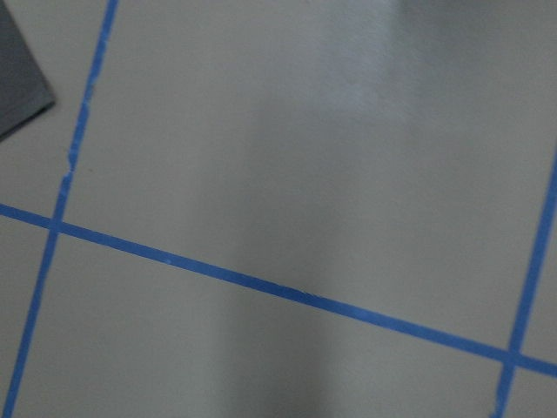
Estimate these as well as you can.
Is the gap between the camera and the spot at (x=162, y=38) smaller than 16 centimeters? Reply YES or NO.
NO

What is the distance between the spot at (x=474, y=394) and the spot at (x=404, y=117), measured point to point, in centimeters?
about 22.9 centimeters

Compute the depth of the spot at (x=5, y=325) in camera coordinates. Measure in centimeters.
about 37.0 centimeters

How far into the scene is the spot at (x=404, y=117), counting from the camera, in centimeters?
about 33.2 centimeters

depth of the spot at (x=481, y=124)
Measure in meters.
about 0.324 meters

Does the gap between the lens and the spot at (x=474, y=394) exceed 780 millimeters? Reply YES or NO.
NO

